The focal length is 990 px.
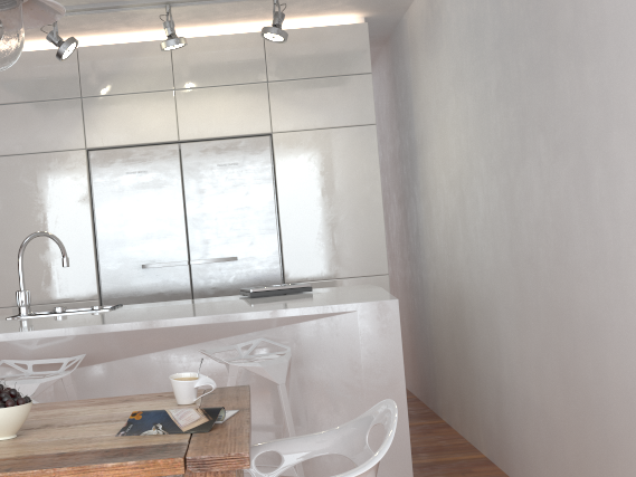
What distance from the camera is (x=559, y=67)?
3.41m

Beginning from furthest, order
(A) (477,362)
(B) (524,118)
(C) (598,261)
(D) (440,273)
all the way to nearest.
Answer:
(D) (440,273)
(A) (477,362)
(B) (524,118)
(C) (598,261)

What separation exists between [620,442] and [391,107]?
14.0 ft

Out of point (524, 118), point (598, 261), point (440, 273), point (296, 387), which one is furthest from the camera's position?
point (440, 273)

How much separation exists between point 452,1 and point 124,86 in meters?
2.11

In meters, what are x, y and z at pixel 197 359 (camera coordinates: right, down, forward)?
(-0.51, 0.51, 4.12)

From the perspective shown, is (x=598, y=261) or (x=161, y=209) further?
(x=161, y=209)

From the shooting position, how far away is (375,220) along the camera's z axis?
6051 mm

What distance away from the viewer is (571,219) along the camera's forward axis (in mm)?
3402

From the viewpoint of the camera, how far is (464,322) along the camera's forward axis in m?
5.23

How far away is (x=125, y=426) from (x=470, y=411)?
3318 millimetres

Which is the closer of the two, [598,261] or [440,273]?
[598,261]

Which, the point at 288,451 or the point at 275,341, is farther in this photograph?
the point at 275,341

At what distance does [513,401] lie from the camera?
4357 mm

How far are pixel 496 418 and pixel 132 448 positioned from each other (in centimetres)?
296

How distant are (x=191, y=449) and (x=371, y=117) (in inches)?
169

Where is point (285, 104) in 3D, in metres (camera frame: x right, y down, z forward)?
(-0.20, -0.81, 6.02)

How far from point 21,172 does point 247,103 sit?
1.43 metres

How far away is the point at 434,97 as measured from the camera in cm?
554

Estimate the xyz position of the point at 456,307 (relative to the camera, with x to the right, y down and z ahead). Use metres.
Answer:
(0.74, 0.38, 5.40)

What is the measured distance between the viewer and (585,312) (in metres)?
3.34

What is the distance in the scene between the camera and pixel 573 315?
3.46 metres

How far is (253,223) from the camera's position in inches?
237
